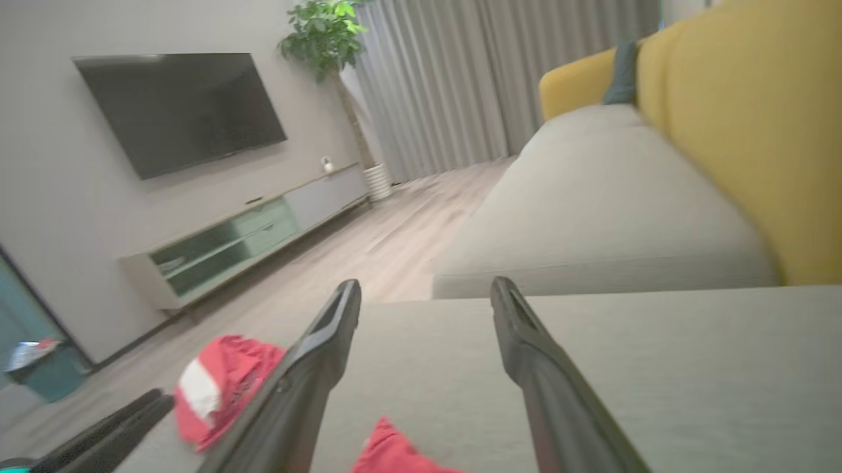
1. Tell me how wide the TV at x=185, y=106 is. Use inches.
29.5 inches or so.
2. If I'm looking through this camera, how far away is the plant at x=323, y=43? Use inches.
I'd say 118.8 inches.
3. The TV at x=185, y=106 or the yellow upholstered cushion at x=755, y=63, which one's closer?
The yellow upholstered cushion sits closer.
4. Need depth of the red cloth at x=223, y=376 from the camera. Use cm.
Close to 41.1 centimeters.
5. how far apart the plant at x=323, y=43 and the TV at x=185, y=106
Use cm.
Close to 148.4 centimeters.
